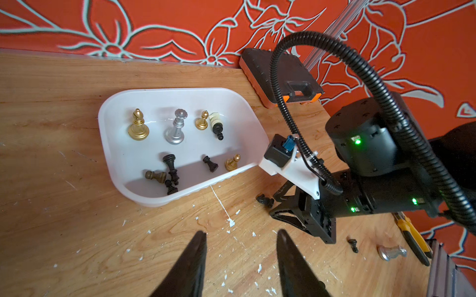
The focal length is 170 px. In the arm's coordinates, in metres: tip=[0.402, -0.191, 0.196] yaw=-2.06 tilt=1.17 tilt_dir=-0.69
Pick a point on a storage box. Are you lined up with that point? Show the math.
Storage box: pixel (180, 90)
Going straight down, the gripper lands at: (185, 262)
Gap right in the image: about -0.065 m
Gap up in the image: about 0.222 m
Image right, in the arm's axes = (cos(yaw), sin(yaw)) = (cos(-2.06), sin(-2.06)) = (-0.470, -0.883)
Image up, in the arm's axes = (-sin(yaw), cos(yaw)) = (0.883, -0.470)
Move = gap right * image right + gap up * image up = -0.065 * (-0.470, -0.883) + 0.222 * (0.883, -0.470) = (0.227, -0.047) m
Target = tip + move = (0.402, -0.191) + (0.227, -0.047) = (0.629, -0.238) m
Distance to move = sqrt(0.227^2 + (-0.047)^2) = 0.232 m
Lined up (within 0.02 m)? 0.232 >= 0.02, so no
